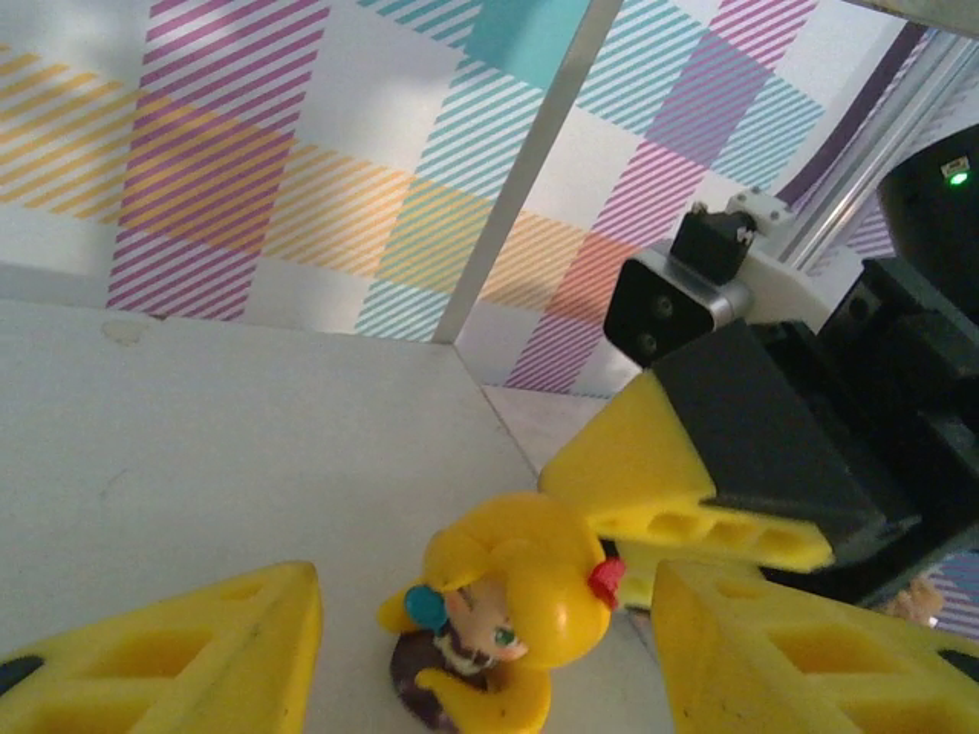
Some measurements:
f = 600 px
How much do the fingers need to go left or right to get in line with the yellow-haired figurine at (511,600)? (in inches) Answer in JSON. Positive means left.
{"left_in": -0.2}
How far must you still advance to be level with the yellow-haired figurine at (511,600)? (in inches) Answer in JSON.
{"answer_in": 0.3}
